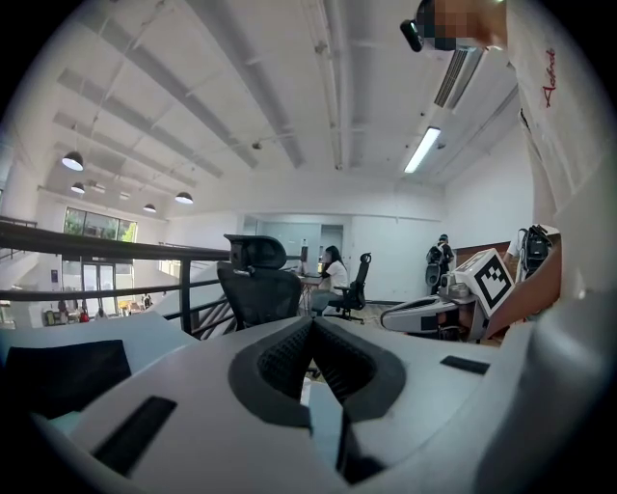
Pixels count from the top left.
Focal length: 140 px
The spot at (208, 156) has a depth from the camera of 3.48 m.
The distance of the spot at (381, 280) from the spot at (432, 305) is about 3.55 m.
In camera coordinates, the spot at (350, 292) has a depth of 1.94 m.
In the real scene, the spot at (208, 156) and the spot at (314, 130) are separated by 3.31 m, point to point.
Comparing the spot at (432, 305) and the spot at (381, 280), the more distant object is the spot at (381, 280).
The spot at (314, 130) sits 2.62 m from the camera.
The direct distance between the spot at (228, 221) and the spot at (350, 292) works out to 4.28 m.
